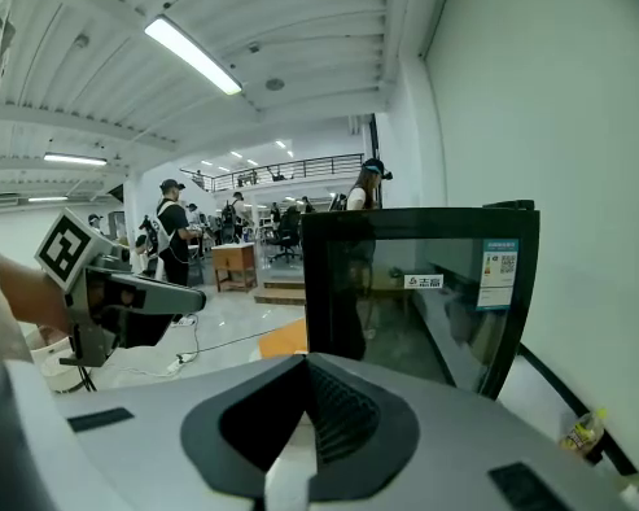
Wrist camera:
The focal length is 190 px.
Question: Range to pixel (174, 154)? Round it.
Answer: about 120 in

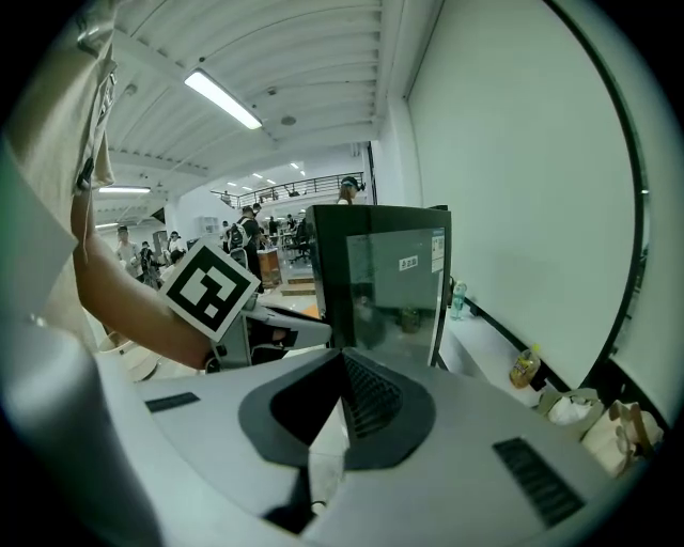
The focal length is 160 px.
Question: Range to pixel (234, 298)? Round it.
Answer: about 5 in

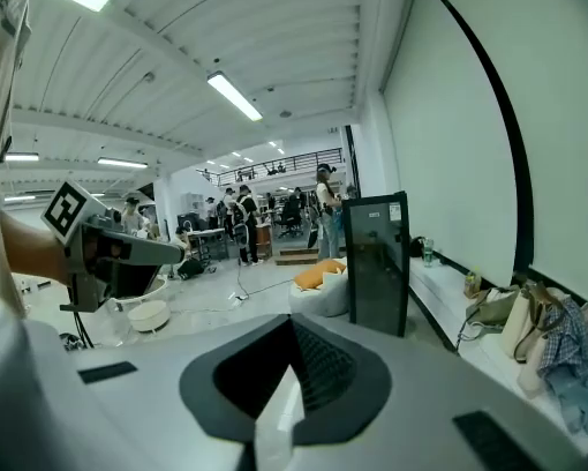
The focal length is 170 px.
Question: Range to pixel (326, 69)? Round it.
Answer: about 71 in

